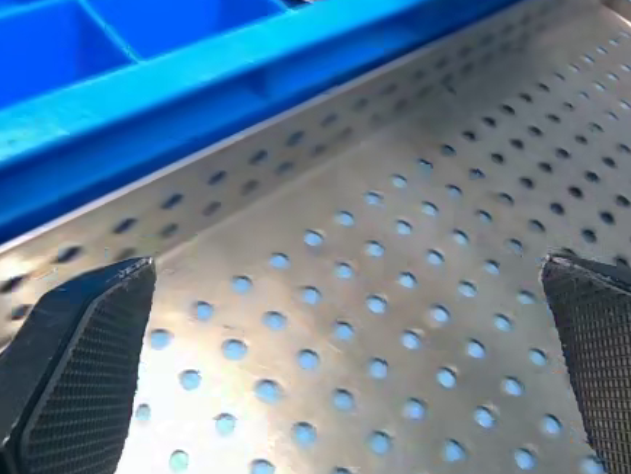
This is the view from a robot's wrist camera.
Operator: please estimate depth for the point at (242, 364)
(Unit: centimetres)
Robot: about 18.0 cm
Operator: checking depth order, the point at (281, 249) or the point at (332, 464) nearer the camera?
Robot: the point at (332, 464)
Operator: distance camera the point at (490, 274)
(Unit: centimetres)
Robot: about 22.4 cm
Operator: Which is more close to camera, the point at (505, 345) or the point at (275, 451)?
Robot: the point at (275, 451)
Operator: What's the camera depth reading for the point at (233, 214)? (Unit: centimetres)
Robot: about 20.3 cm
